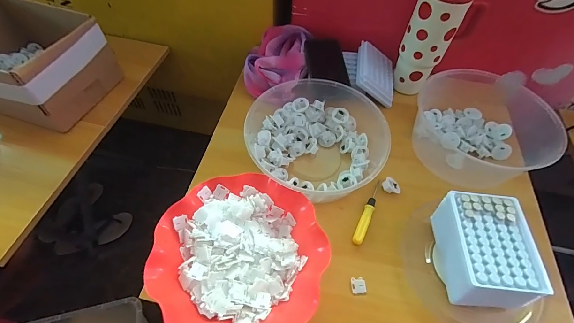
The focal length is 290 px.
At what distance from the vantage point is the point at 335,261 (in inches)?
18.16

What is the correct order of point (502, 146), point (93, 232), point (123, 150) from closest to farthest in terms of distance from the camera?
point (502, 146) → point (93, 232) → point (123, 150)

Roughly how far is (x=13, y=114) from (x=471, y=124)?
0.958 m

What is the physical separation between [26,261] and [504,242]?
1.217 metres

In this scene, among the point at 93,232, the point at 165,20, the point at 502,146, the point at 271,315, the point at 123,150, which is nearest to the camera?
the point at 271,315

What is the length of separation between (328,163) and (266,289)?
10.06 inches

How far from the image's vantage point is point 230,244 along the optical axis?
399 mm

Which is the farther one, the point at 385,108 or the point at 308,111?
the point at 385,108

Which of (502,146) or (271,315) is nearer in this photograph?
(271,315)

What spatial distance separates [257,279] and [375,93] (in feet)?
1.394

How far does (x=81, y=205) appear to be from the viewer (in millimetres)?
1019

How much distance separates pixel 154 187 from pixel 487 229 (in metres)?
1.099

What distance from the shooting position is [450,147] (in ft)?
1.806

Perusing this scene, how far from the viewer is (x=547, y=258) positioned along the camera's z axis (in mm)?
459

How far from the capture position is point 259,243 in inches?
16.18

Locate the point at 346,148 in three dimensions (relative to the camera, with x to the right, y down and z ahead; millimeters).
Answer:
(110, -24, 541)

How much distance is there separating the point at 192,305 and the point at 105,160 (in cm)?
90.0

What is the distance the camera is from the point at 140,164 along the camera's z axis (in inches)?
44.71

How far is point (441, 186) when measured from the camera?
50.6 cm

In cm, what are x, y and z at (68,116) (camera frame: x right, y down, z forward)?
(-46.2, -9.5, 62.1)

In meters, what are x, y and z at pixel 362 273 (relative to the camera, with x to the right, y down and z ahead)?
(0.116, 0.171, 0.450)

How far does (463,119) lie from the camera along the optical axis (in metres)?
0.587

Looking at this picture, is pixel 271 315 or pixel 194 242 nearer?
pixel 271 315
